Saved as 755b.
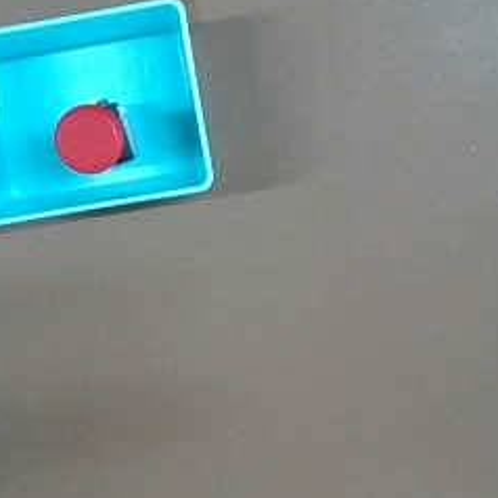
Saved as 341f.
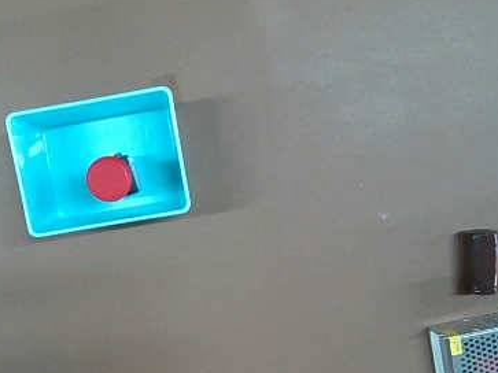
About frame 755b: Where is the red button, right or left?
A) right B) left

B) left

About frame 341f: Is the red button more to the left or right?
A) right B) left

B) left

